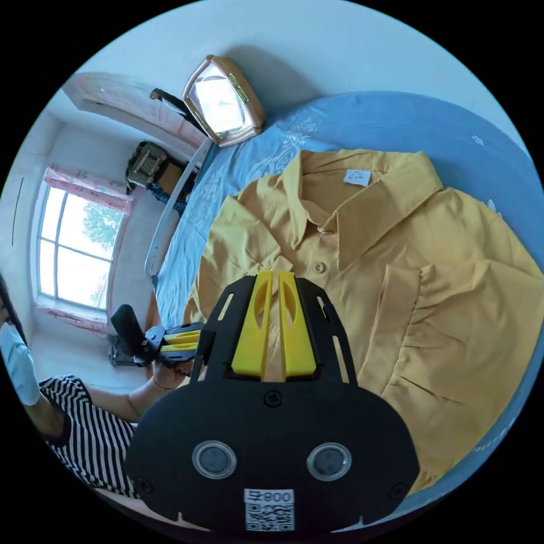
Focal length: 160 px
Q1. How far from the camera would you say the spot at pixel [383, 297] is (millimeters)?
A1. Approx. 123 mm.

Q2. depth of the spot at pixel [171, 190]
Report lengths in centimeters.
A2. Approx. 153.6 cm.

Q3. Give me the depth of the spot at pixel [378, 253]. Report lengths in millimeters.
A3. Approx. 144 mm.

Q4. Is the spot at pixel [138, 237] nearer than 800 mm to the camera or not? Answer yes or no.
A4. No.

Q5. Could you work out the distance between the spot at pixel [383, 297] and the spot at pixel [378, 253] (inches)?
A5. Approx. 1.9 in.

